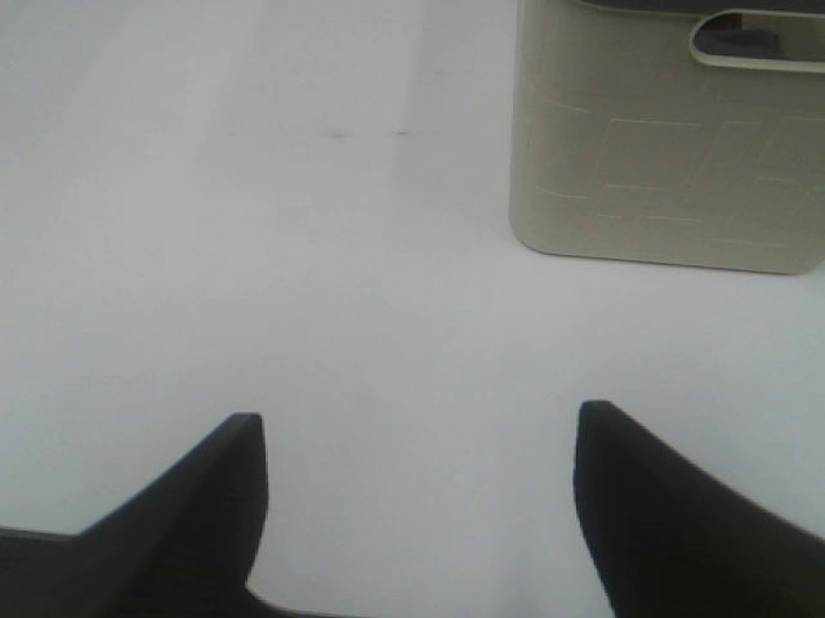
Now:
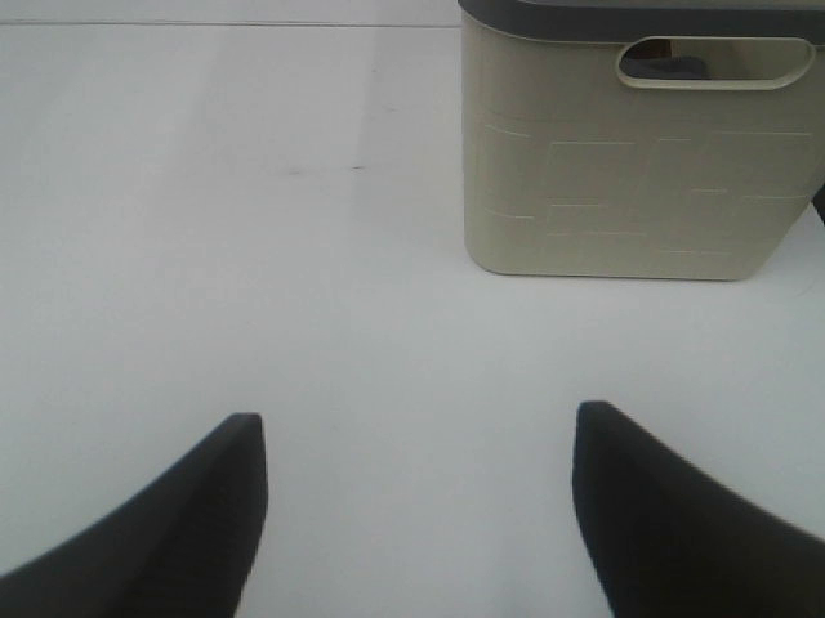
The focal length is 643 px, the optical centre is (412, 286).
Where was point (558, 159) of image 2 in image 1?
[616, 137]
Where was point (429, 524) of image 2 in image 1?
[457, 502]
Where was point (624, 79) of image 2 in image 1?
[696, 55]
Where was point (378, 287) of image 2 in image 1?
[417, 259]
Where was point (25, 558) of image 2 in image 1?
[58, 504]
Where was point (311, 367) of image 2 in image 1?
[345, 336]
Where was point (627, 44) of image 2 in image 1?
[703, 17]
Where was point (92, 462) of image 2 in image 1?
[127, 415]
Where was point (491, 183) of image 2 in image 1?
[543, 159]
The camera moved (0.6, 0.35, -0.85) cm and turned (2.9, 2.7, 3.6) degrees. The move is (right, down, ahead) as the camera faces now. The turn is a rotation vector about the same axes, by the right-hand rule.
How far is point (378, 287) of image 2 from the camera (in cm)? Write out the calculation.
In image 1: (417, 259)
Lens distortion: small
With the camera's turn undone = (417, 259) rotated by (-2.9, -2.7, -3.6) degrees = (386, 292)
Disparity in x = 386 − 378 = 8 px, too small to triangulate
Depth by eye ≈ 46.0 cm
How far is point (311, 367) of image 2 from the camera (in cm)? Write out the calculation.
In image 1: (345, 336)
Lens distortion: small
With the camera's turn undone = (345, 336) rotated by (-2.9, -2.7, -3.6) degrees = (318, 374)
Disparity in x = 318 − 311 = 7 px, too small to triangulate
Depth by eye ≈ 41.7 cm
